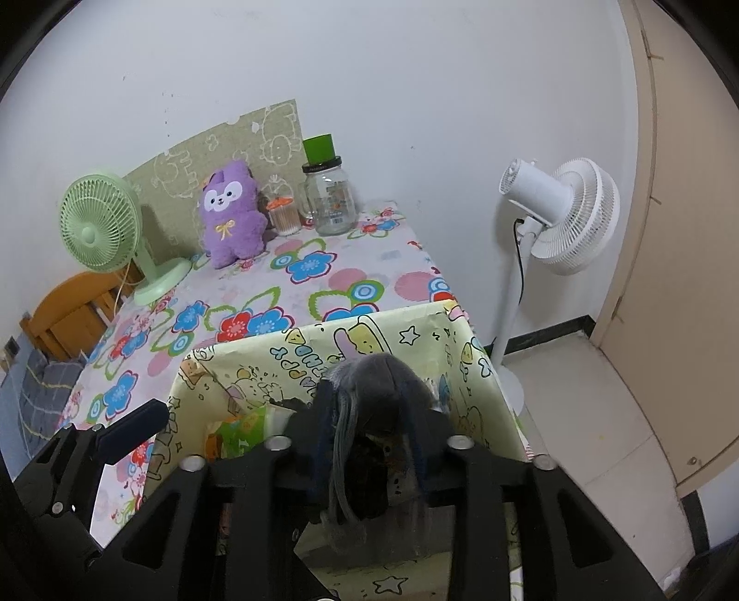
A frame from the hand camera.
I'm wondering how far the spot at column 498, row 314 is from the spot at column 558, row 433. I need it in inches.
Answer: about 19.6 inches
I'm wondering how far the spot at column 160, row 396 is from the spot at column 494, row 250. I need it in inches.
Answer: about 32.5 inches
I'm wondering how far the spot at column 343, row 550 is from the spot at column 475, row 308. I need it in inches.
Answer: about 33.5 inches
More than 8 inches between the camera and the spot at column 343, row 550?
Answer: no
